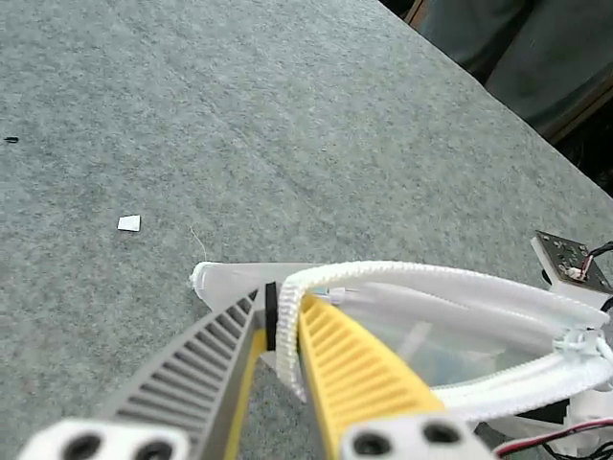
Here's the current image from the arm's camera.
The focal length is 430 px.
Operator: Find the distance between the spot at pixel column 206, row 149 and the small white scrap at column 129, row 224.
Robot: About 3.5 inches, straight-line.
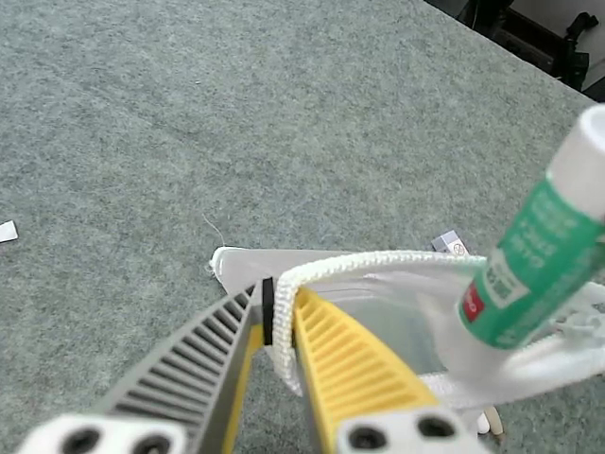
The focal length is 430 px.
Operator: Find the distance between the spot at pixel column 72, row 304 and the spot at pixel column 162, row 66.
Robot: About 7.5 inches, straight-line.
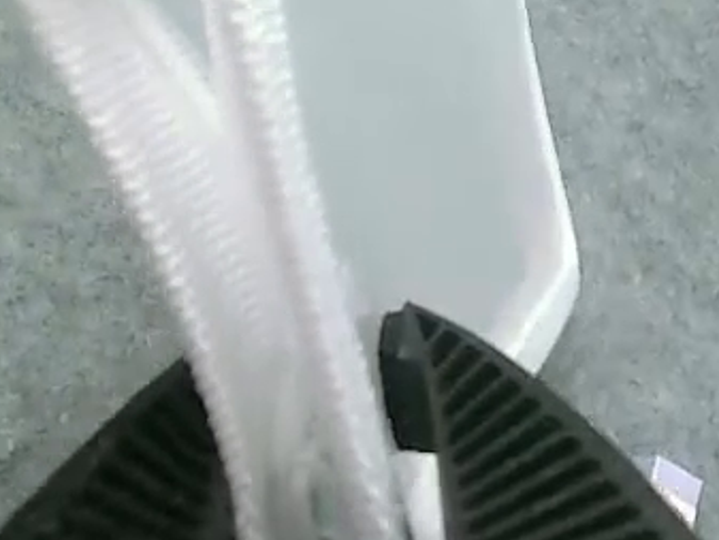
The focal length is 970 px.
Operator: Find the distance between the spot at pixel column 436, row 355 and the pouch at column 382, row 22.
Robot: About 6.9 inches, straight-line.
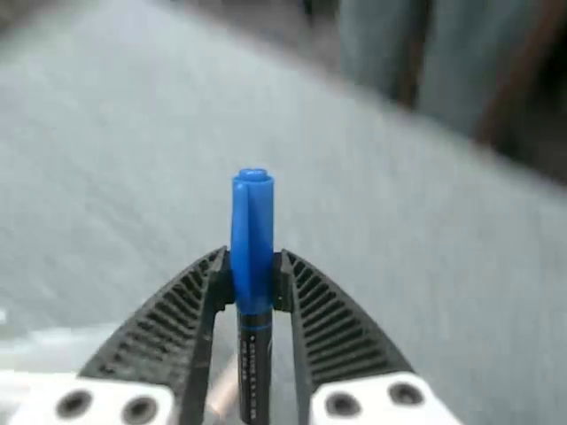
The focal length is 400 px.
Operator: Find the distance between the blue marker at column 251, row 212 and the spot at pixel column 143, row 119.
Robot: About 16.6 inches, straight-line.
